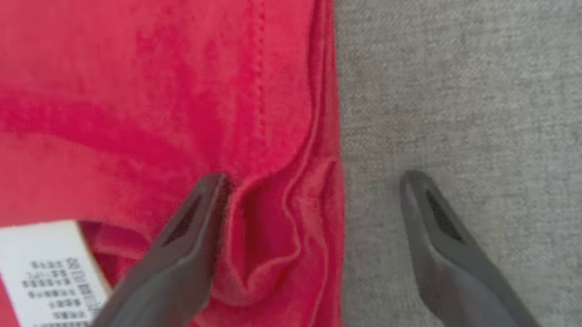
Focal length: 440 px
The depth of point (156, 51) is 109 mm.
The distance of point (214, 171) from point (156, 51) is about 32 mm.
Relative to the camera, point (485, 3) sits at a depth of 93 mm.
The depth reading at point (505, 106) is 92 mm.
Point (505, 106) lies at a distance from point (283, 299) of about 67 mm.
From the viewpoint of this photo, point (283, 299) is 103 mm away.
